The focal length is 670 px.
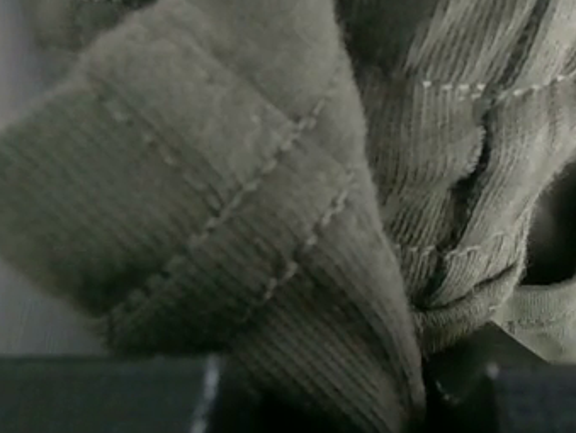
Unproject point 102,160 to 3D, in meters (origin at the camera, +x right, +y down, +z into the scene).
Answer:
(-0.018, -0.006, 0.066)

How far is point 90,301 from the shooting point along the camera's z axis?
0.227ft

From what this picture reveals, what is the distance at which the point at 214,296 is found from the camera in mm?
70

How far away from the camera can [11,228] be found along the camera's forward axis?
6.7cm

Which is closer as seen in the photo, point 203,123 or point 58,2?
point 203,123

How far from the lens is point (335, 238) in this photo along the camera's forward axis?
0.233 ft

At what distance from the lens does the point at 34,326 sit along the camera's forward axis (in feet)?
0.329

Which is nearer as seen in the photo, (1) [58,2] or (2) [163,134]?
(2) [163,134]

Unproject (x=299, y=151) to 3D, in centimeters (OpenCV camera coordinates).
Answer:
(0.1, -0.7, 7.0)

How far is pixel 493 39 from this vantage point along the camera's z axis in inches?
3.20

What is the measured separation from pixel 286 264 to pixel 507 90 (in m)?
0.039

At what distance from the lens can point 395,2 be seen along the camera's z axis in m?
0.080

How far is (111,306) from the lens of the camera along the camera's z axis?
0.228 ft

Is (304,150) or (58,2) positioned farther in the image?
(58,2)

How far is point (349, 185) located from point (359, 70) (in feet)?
0.065

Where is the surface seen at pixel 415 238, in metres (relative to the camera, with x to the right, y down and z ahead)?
(0.017, 0.003, 0.091)

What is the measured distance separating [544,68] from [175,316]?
5.7cm

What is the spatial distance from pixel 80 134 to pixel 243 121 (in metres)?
0.016

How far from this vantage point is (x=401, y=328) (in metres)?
0.074
